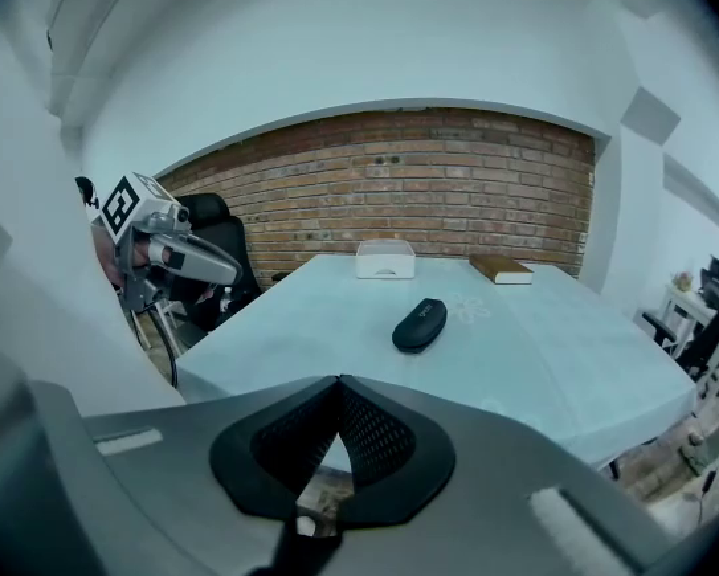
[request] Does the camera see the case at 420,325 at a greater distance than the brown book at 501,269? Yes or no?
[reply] No
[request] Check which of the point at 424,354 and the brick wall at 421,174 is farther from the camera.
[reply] The brick wall at 421,174
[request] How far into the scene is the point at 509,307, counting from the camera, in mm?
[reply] Around 489 mm
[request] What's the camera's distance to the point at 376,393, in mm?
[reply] Around 92 mm
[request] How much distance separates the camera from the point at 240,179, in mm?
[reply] Around 980 mm
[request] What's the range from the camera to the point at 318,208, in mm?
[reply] Around 969 mm
